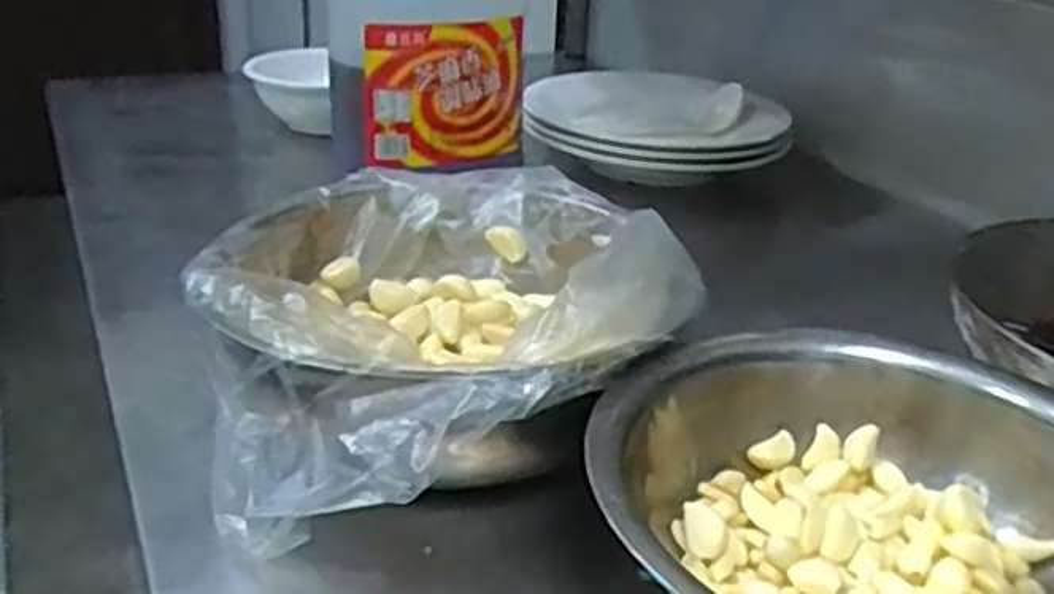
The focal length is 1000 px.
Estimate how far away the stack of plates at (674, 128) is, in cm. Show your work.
Endpoints: (523, 123), (793, 123)
True size ≈ 30.7 cm
Size in pixels = 793 − 523 = 270 px
Depth = focal length × true size ÷ size in pixels = 1000 × 30.7 ÷ 270 = 113.7 cm
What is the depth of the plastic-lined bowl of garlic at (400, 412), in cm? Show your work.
Endpoints: (211, 480), (703, 280)
True size ≈ 32.2 cm
Size in pixels = √((703 − 211)² + (480 − 280)²) = 531 px
Depth = focal length × true size ÷ size in pixels = 1000 × 32.2 ÷ 531 = 60.6 cm
